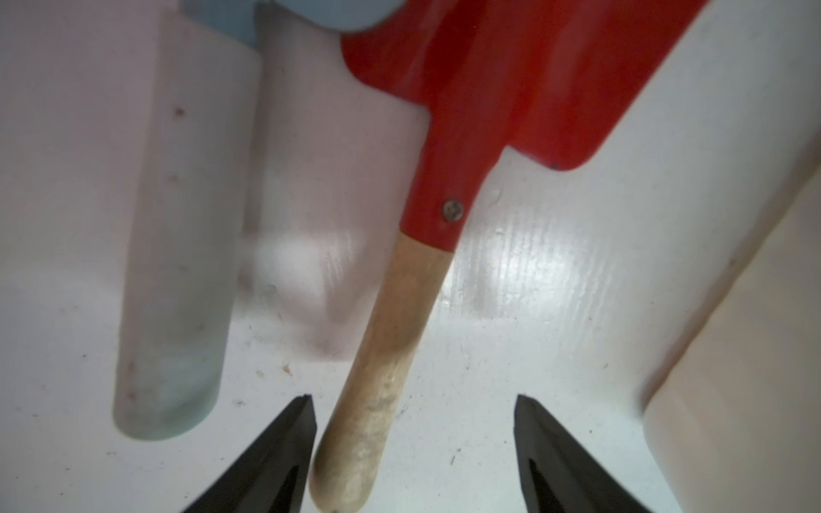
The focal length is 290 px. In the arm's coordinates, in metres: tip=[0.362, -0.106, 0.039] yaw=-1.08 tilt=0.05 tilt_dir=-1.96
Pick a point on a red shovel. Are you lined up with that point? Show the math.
Red shovel: pixel (510, 80)
Where the gripper would land: (409, 347)
Gap right in the image ≈ 0.023 m
Gap up in the image ≈ 0.091 m
Image right, in the arm's axes = (cos(yaw), sin(yaw)) = (cos(-1.08), sin(-1.08)) = (0.471, -0.882)
Image up, in the arm's axes = (-sin(yaw), cos(yaw)) = (0.882, 0.471)
Move = gap right × image right + gap up × image up = 0.023 × (0.471, -0.882) + 0.091 × (0.882, 0.471) = (0.091, 0.023) m
New position = tip + move = (0.362, -0.106) + (0.091, 0.023) = (0.453, -0.083) m
Distance to move = √(0.091² + 0.023²) = 0.094 m
Lined up (within 0.02 m)? 0.094 ≥ 0.02, so no
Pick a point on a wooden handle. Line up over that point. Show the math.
Wooden handle: pixel (382, 354)
Where the gripper would land: (409, 347)
Gap right in the image ≈ -0.009 m
Gap up in the image ≈ 0.028 m (as if seen from straight overhead; perspective puts the point's pixel below the landing spot)
Image right, in the arm's axes = (cos(yaw), sin(yaw)) = (cos(-1.08), sin(-1.08)) = (0.471, -0.882)
Image up, in the arm's axes = (-sin(yaw), cos(yaw)) = (0.882, 0.471)
Move = gap right × image right + gap up × image up = -0.009 × (0.471, -0.882) + 0.028 × (0.882, 0.471) = (0.020, 0.021) m
New position = tip + move = (0.362, -0.106) + (0.020, 0.021) = (0.382, -0.085) m
Distance to move = √(0.020² + 0.021²) = 0.029 m
Lined up to begin with (within 0.02 m)? 0.029 ≥ 0.02, so no
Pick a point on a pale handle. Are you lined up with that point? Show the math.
Pale handle: pixel (174, 310)
Where the gripper would land: (409, 347)
Gap right in the image ≈ -0.056 m
Gap up in the image ≈ 0.047 m
Image right, in the arm's axes = (cos(yaw), sin(yaw)) = (cos(-1.08), sin(-1.08)) = (0.471, -0.882)
Image up, in the arm's axes = (-sin(yaw), cos(yaw)) = (0.882, 0.471)
Move = gap right × image right + gap up × image up = -0.056 × (0.471, -0.882) + 0.047 × (0.882, 0.471) = (0.015, 0.072) m
New position = tip + move = (0.362, -0.106) + (0.015, 0.072) = (0.377, -0.034) m
Distance to move = √(0.015² + 0.072²) = 0.074 m
Lined up (within 0.02 m)? 0.074 ≥ 0.02, so no
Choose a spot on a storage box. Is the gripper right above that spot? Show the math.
Storage box: pixel (733, 400)
Where the gripper would land: (409, 347)
Gap right in the image ≈ 0.107 m
Gap up in the image ≈ 0.003 m
Image right, in the arm's axes = (cos(yaw), sin(yaw)) = (cos(-1.08), sin(-1.08)) = (0.471, -0.882)
Image up, in the arm's axes = (-sin(yaw), cos(yaw)) = (0.882, 0.471)
Move = gap right × image right + gap up × image up = 0.107 × (0.471, -0.882) + 0.003 × (0.882, 0.471) = (0.053, -0.093) m
New position = tip + move = (0.362, -0.106) + (0.053, -0.093) = (0.415, -0.199) m
Distance to move = √(0.053² + (-0.093)²) = 0.107 m
Lined up (within 0.02 m)? 0.107 ≥ 0.02, so no
